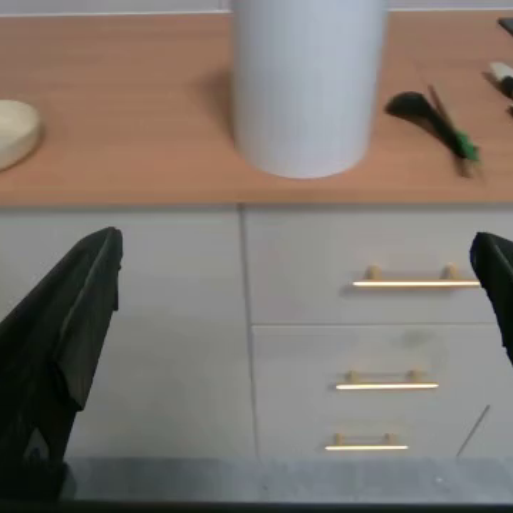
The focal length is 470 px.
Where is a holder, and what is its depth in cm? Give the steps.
Position in the image: (308, 86)
Edge pixels: (232, 89), (375, 89)
Apparent size = 375 − 232 = 143 px
True size ≈ 11.7 cm
Depth = focal length × true size ÷ apparent size = 470 × 11.7 ÷ 143 = 38.5 cm
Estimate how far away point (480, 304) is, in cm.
53.6
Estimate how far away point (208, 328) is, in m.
0.567
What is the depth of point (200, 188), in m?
0.395
